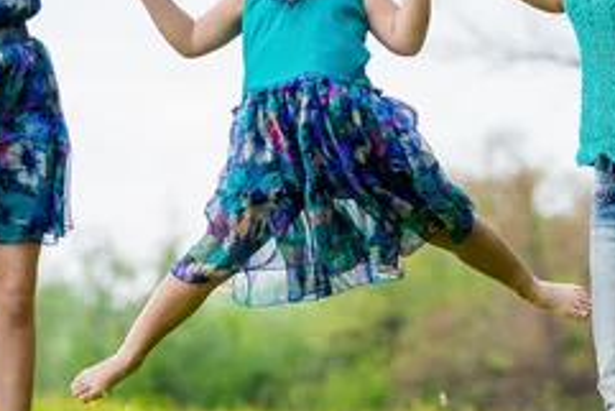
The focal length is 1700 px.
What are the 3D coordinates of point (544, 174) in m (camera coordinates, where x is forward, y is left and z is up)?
(25.84, -3.62, 0.47)

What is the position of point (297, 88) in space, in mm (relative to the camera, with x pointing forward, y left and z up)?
(5103, 31, 354)

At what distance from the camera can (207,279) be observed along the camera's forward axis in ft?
17.1

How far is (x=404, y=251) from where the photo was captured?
5326mm

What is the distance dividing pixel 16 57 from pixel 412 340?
1031 inches

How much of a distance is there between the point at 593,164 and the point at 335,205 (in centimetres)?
105

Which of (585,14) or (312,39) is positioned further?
(312,39)

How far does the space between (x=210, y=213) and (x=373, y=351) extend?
26.1 m

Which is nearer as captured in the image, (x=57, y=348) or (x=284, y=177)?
(x=284, y=177)

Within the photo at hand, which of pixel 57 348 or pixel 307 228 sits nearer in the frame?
pixel 307 228

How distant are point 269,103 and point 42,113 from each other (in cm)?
70

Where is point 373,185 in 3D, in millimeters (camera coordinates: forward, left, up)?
(5173, -202, 62)

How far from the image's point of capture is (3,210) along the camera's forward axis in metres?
4.78

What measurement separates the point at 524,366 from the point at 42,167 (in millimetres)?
24535

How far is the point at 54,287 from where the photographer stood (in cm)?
2670

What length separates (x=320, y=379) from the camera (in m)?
30.9

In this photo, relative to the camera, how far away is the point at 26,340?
16.0 feet

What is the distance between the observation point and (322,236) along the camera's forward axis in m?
5.28

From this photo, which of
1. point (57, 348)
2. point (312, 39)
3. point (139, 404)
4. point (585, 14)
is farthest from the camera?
point (57, 348)

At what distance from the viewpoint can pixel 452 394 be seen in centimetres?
2819

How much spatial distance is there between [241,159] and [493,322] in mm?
24715

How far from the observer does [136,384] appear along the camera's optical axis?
2731cm

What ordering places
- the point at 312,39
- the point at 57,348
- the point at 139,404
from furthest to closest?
the point at 57,348 → the point at 139,404 → the point at 312,39
